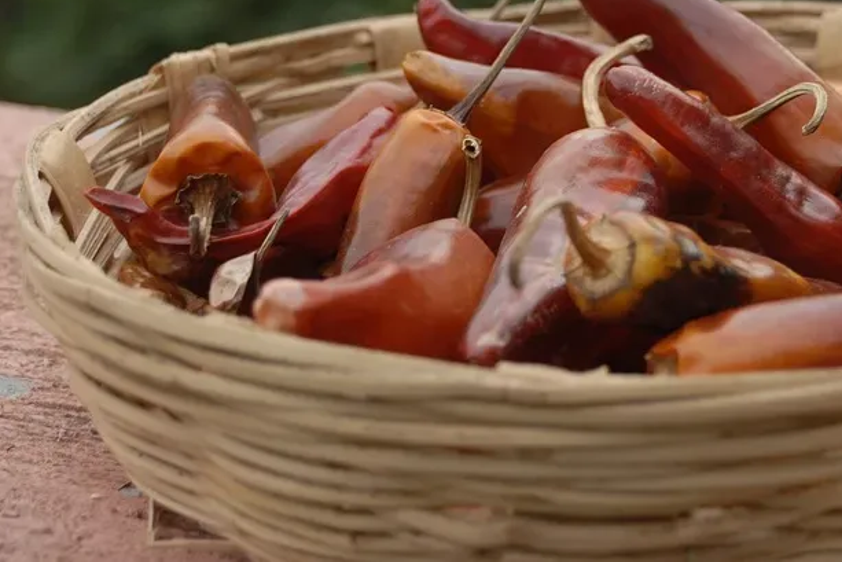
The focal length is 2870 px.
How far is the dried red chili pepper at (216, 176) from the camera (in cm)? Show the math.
Opposite edges: (184, 86), (264, 220)
Physical size ≈ 3.5 cm
Apparent size = √((264 − 184)² + (220 − 86)²) = 156 px
Distance from the camera = focal length × physical size / apparent size = 2870 × 3.5 / 156 = 64.4 cm
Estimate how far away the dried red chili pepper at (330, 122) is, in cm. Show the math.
Opposite edges: (269, 175), (406, 85)
Physical size ≈ 3.9 cm
Apparent size = √((406 − 269)² + (175 − 85)²) = 164 px
Distance from the camera = focal length × physical size / apparent size = 2870 × 3.9 / 164 = 68.2 cm
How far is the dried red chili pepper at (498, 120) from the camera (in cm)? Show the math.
Opposite edges: (407, 82), (584, 113)
Physical size ≈ 4.2 cm
Apparent size = √((584 − 407)² + (113 − 82)²) = 180 px
Distance from the camera = focal length × physical size / apparent size = 2870 × 4.2 / 180 = 67.0 cm
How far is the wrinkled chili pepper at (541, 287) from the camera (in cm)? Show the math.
Opposite edges: (581, 128), (581, 370)
Physical size ≈ 4.9 cm
Apparent size = 370 − 128 = 242 px
Distance from the camera = focal length × physical size / apparent size = 2870 × 4.9 / 242 = 58.1 cm
